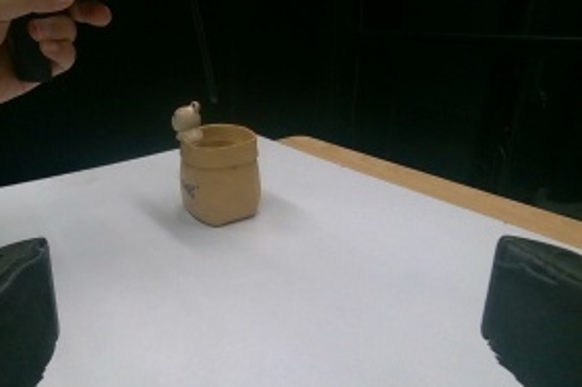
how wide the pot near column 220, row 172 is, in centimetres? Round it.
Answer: 7
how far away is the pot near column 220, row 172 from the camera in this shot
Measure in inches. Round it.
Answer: 16
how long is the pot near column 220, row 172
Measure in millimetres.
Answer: 102
